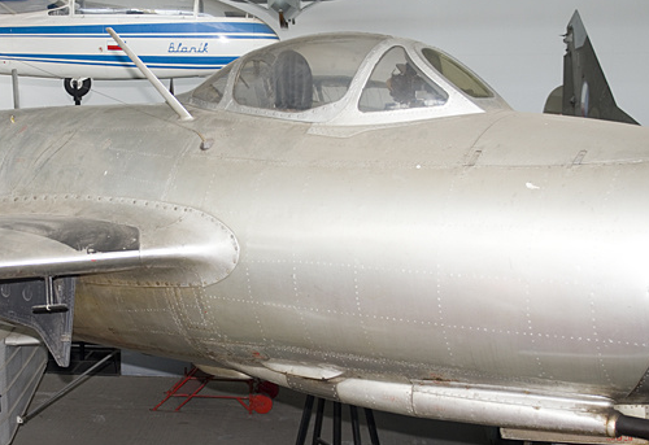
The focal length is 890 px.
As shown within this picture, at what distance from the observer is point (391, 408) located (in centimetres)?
459

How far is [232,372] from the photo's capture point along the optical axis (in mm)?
5377

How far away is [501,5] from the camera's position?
18.7 metres

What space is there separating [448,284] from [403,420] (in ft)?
18.5

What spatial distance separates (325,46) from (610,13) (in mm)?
14911

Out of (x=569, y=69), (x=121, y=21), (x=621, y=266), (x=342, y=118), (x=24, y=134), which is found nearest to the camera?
(x=621, y=266)

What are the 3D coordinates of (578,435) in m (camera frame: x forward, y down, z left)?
(4.29, 0.98, -1.13)

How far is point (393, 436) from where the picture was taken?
9.01 metres

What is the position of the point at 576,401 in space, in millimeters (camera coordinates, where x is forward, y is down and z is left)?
(4258, 820, -1116)

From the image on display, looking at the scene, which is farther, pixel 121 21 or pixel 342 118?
pixel 121 21

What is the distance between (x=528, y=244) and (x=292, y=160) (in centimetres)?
132

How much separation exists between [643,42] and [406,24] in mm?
4465

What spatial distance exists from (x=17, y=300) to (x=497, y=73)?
590 inches

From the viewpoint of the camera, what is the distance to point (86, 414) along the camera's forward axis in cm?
902

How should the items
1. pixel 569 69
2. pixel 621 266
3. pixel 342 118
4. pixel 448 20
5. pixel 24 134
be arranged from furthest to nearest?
pixel 448 20 → pixel 569 69 → pixel 24 134 → pixel 342 118 → pixel 621 266

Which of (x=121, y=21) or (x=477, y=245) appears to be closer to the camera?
(x=477, y=245)

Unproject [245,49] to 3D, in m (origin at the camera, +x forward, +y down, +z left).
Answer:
(14.01, -2.67, 1.26)

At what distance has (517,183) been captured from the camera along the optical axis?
410 cm

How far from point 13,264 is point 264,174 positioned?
4.53ft

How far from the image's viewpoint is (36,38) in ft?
44.5

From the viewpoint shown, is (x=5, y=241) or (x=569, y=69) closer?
(x=5, y=241)

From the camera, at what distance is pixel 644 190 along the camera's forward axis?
3.94m

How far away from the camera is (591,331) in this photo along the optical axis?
393 cm
